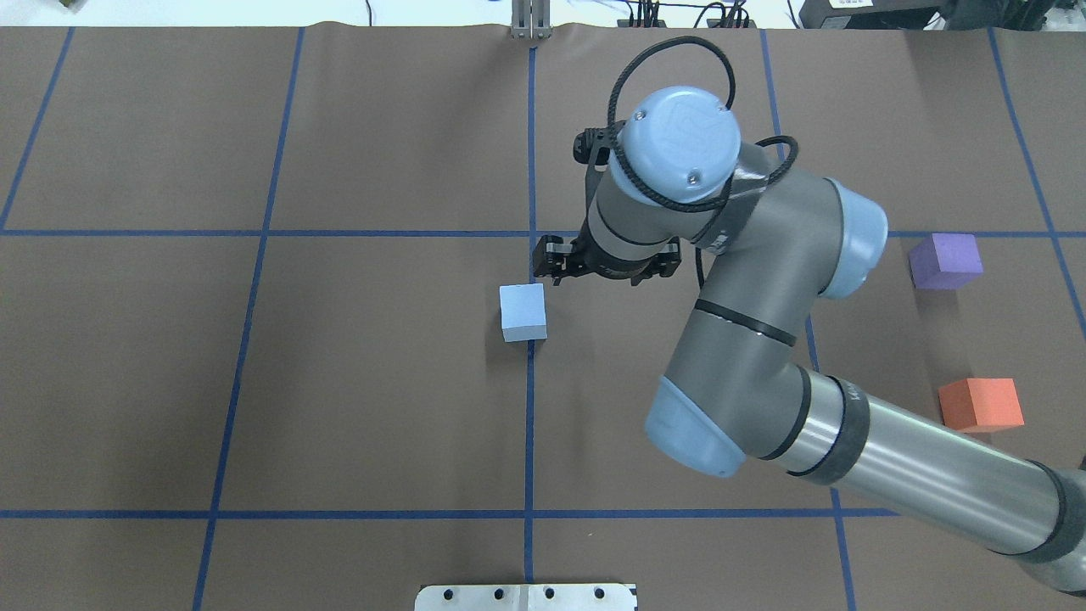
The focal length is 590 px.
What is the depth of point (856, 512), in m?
0.763
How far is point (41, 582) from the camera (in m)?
0.713
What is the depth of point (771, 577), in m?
0.734
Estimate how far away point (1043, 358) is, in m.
0.842
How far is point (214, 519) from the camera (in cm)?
74.7
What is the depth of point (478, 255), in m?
0.887
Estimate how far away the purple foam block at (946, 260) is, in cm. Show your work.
Real size: about 8.1 cm
Opposite edges: (946, 233), (946, 288)
Size in pixels = 288 - 233 = 55 px
Depth = focal length * real size / size in pixels = 590 * 8.1 / 55 = 86.9 cm
